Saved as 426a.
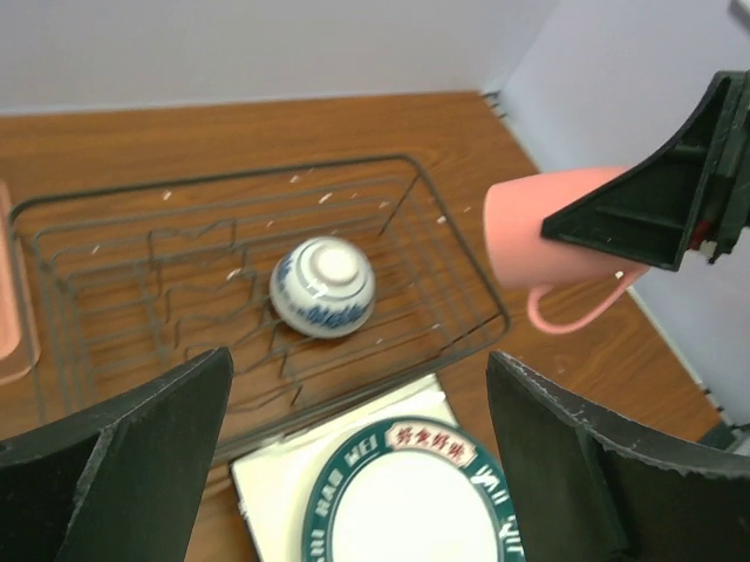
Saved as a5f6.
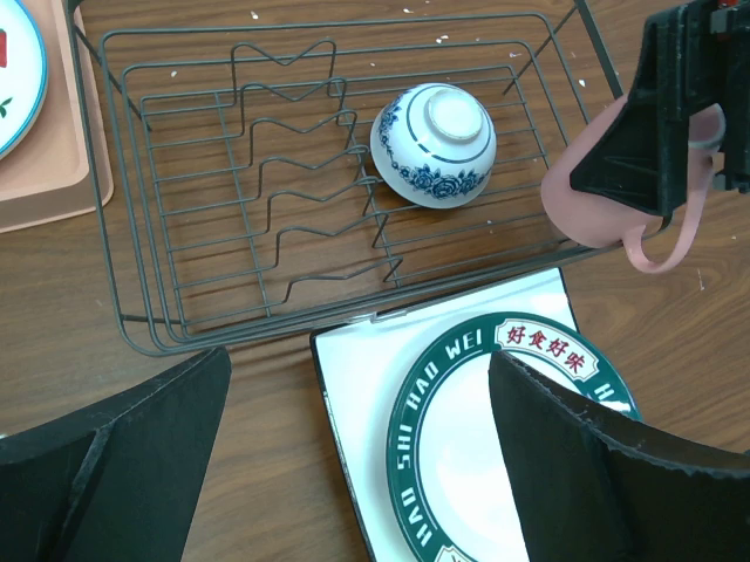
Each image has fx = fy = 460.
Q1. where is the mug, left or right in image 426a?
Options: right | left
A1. right

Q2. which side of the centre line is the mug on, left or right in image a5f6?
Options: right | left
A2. right

